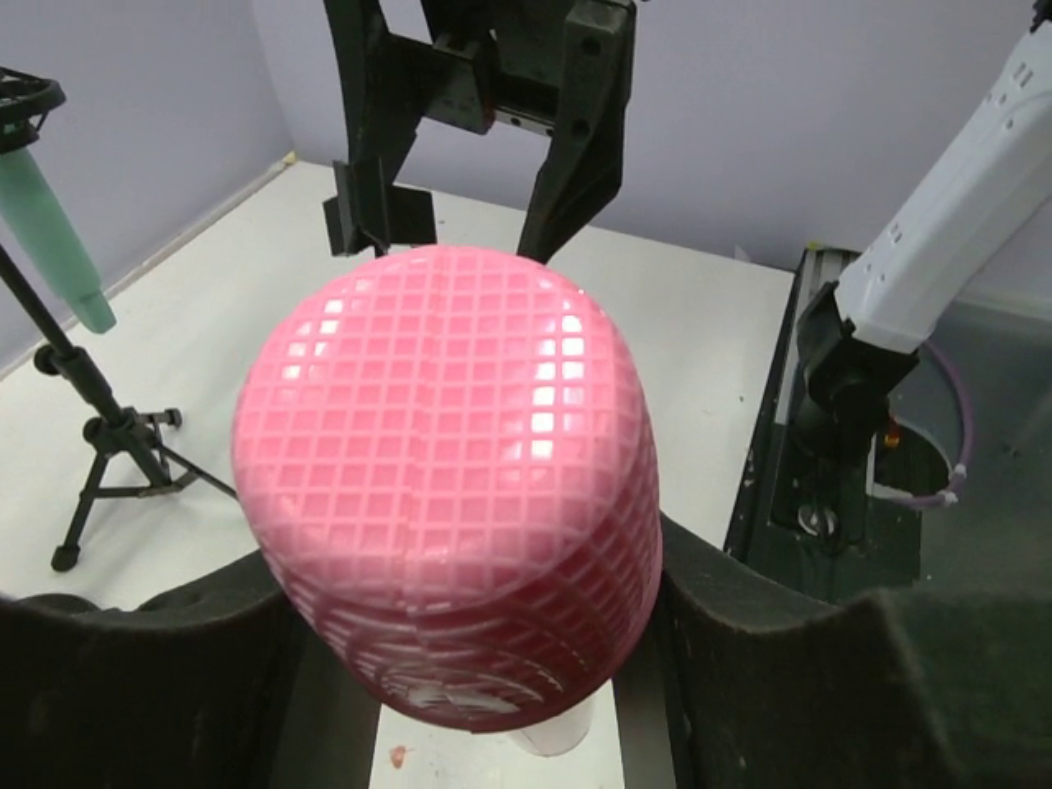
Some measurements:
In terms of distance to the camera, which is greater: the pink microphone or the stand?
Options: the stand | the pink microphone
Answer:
the stand
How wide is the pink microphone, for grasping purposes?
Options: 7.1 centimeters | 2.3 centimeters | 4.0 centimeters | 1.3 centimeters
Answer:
4.0 centimeters
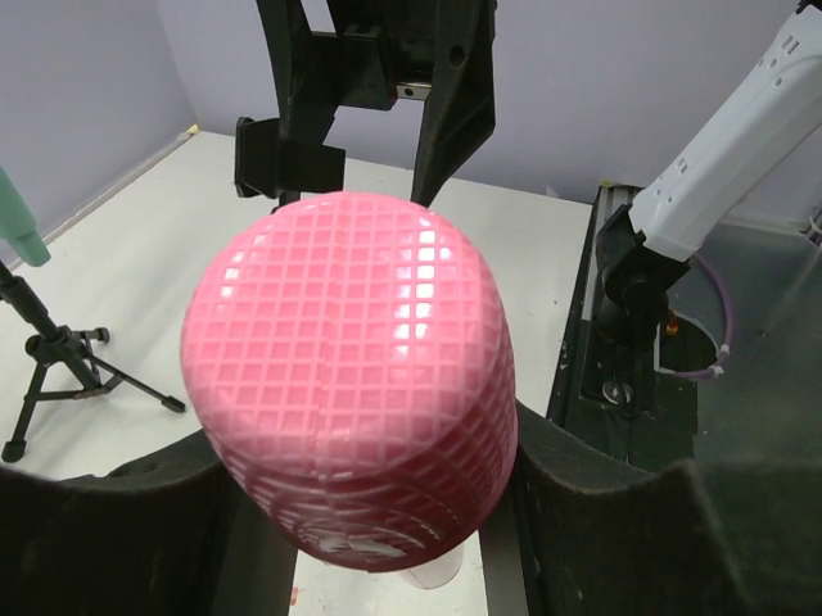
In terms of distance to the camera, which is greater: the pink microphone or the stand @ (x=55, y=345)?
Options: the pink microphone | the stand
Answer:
the stand
